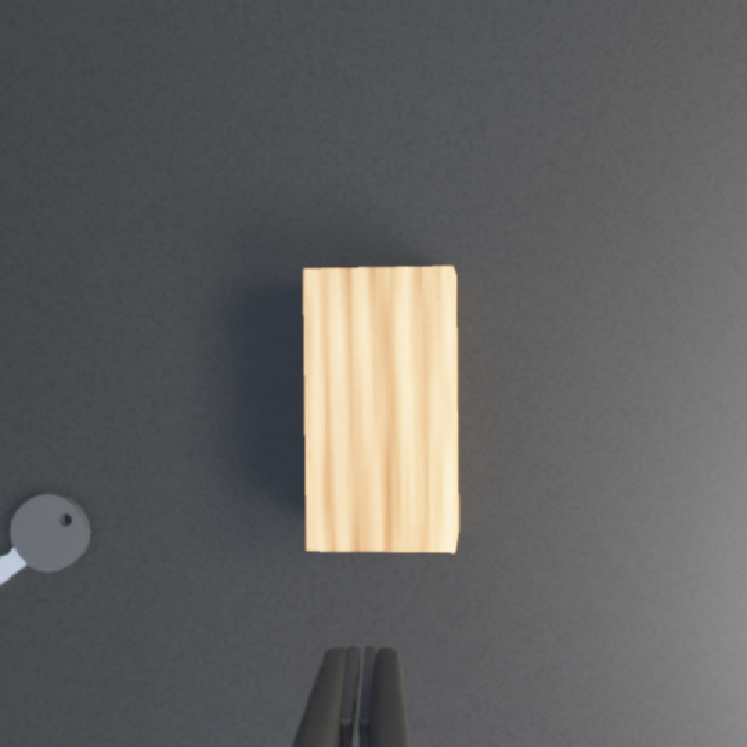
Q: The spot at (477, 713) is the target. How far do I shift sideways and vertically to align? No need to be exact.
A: Shift it 3 centimetres to the right and 9 centimetres down.
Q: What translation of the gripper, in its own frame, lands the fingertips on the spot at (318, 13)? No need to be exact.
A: 2 centimetres to the left, 9 centimetres up and 16 centimetres forward.
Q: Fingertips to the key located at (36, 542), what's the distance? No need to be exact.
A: It measures 16 centimetres.
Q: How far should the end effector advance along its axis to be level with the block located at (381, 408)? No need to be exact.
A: Approximately 10 centimetres.
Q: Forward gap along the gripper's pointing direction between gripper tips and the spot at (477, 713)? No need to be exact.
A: Approx. 9 centimetres.
